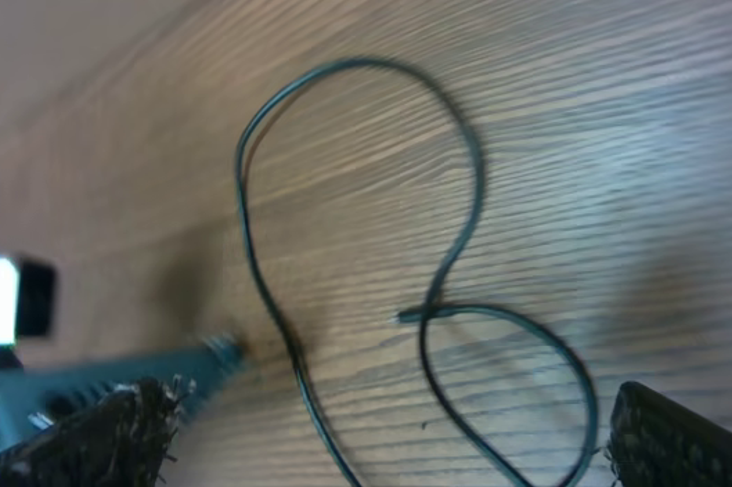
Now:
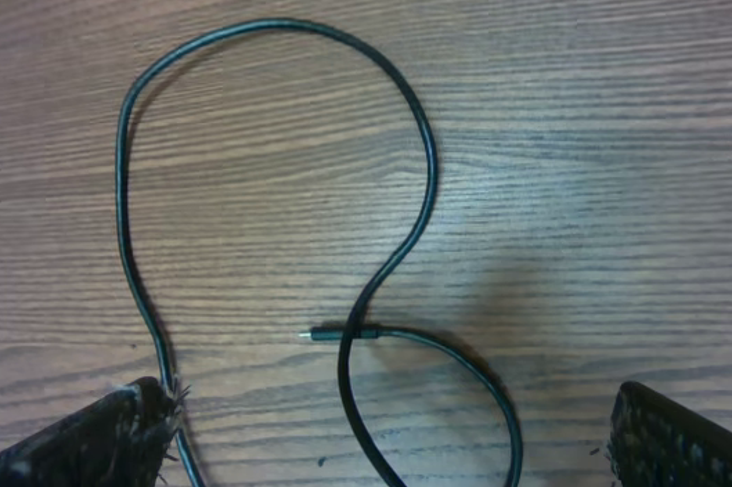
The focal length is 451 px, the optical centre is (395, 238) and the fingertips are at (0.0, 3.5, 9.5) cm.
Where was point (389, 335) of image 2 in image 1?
[463, 312]
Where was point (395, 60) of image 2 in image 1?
[434, 71]
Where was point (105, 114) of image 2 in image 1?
[226, 167]
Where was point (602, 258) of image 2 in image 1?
[651, 216]
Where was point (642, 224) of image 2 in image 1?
[688, 177]
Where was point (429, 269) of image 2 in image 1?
[490, 249]
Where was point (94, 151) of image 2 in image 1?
[223, 197]
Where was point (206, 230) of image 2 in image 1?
[309, 245]
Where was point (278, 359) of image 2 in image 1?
[378, 342]
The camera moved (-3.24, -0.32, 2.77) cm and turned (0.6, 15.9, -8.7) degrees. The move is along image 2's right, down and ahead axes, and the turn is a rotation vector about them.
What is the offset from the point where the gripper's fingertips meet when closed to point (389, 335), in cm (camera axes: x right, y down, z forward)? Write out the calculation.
Same point in image 1: (463, 312)
Lens distortion: small
With the camera's turn undone = (463, 312) rotated by (-0.6, -15.9, 8.7) degrees = (325, 317)
Parallax in x = 325 - 389 = -64 px
Pixels from centre = 325 - 395 = -70 px
Depth = (focal length · move right - pixels from centre · move ahead) / parallax = (451 · (-3.24) - (-70) · 2.77) / (-64) = (-1461.24 - (-193.9)) / (-64) = -1267.34 / (-64) = 19.8 cm
Right of the camera = (x - centre x) · depth / focal length = (389 - 395) · 19.8 / 451 = -0.3 cm
Down from the camera = (y - centre y) · depth / focal length = (335 - 238) · 19.8 / 451 = 4.3 cm
Offset = (right, down, depth) - fingertips = (-0.3, 4.3, 19.8) - (0.0, 3.5, 9.5) = (-0.3, 0.8, 10.3) cm
Is that point where the fingertips would close? no
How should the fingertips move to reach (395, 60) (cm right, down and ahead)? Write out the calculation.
Same point in image 1: (434, 71)
Lens distortion: small
With the camera's turn undone = (434, 71) rotated by (-0.6, -15.9, 8.7) degrees = (333, 73)
Parallax in x = 333 - 395 = -62 px
Pixels from centre = 333 - 395 = -62 px
Depth = (focal length · move right - pixels from centre · move ahead) / parallax = (451 · (-3.24) - (-62) · 2.77) / (-62) = (-1461.24 - (-171.74)) / (-62) = -1289.5 / (-62) = 20.8 cm
Right of the camera = (x - centre x) · depth / focal length = (395 - 395) · 20.8 / 451 = 0.0 cm
Down from the camera = (y - centre y) · depth / focal length = (60 - 238) · 20.8 / 451 = -8.2 cm
Offset = (right, down, depth) - fingertips = (0.0, -8.2, 20.8) - (0.0, 3.5, 9.5) = (0.0, -11.7, 11.3) cm
Is that point where the fingertips would close? no
